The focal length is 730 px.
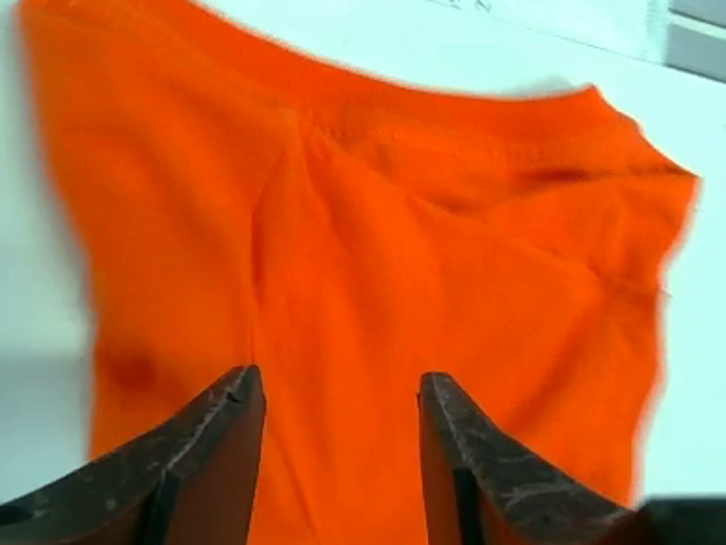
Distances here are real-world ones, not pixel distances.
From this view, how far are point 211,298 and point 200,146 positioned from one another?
47 millimetres

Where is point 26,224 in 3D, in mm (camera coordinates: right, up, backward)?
(-97, 14, -211)

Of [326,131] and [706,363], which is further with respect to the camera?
[706,363]

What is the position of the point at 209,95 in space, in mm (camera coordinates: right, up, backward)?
(-48, 55, -229)

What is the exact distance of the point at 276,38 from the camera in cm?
25.1

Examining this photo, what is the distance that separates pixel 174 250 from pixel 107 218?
2.1cm

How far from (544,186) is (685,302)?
101 mm

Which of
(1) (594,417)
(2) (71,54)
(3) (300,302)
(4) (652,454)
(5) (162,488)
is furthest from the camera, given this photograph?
(4) (652,454)

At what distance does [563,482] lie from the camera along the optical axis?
8.8cm

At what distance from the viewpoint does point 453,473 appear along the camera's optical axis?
90mm

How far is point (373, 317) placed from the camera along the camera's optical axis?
0.825ft

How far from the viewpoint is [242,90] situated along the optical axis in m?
0.236

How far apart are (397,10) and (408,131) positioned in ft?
0.155

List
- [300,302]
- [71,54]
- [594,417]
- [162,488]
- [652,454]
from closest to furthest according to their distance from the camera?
1. [162,488]
2. [71,54]
3. [300,302]
4. [594,417]
5. [652,454]

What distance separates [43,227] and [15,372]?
1.67 inches

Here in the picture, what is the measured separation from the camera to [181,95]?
8.83 inches

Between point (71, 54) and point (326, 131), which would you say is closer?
point (71, 54)

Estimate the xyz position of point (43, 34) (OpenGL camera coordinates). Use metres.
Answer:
(-0.092, 0.069, -0.213)

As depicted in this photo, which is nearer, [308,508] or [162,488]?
[162,488]

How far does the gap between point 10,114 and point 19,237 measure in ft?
0.117

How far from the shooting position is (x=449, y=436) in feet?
0.340

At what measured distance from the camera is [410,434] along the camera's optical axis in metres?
0.254

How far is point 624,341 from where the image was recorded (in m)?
0.294
